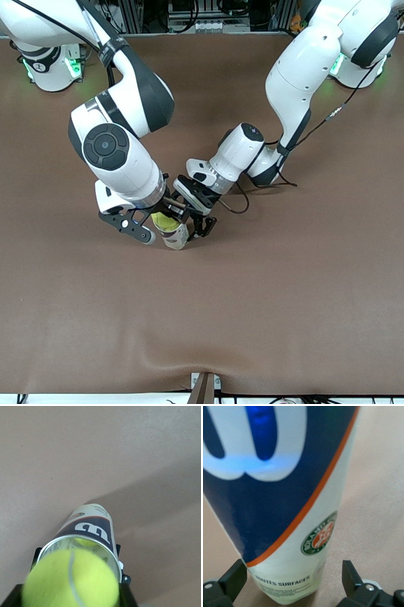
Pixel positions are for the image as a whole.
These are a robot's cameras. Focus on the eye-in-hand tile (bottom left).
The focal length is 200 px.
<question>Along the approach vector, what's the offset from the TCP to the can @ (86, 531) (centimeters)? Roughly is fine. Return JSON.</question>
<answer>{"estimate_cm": 2}</answer>
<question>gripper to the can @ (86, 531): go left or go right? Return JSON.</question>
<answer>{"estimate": "right"}</answer>
